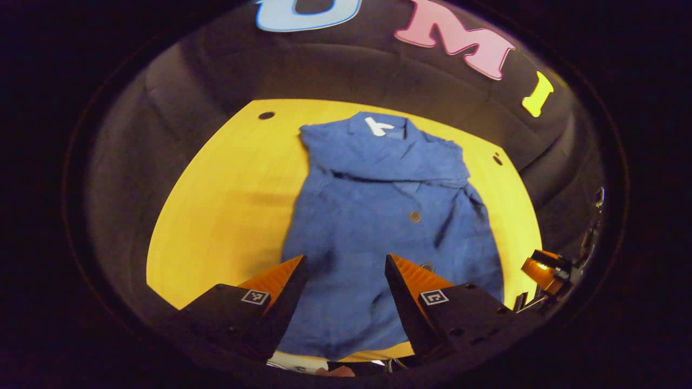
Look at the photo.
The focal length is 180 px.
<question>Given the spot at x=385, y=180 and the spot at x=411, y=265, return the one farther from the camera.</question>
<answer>spot at x=385, y=180</answer>
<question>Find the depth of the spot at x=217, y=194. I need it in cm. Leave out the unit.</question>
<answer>29.9</answer>
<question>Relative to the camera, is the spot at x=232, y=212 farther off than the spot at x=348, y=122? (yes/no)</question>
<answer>no</answer>
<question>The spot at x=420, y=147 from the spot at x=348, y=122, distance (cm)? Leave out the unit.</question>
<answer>21.4</answer>
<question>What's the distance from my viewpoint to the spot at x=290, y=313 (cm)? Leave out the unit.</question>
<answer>8.4</answer>
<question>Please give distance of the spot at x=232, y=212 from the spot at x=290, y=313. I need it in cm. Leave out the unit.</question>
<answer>27.2</answer>
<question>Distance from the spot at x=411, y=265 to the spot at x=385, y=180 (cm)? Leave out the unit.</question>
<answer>22.6</answer>
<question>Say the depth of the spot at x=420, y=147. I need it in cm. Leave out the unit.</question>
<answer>39.2</answer>
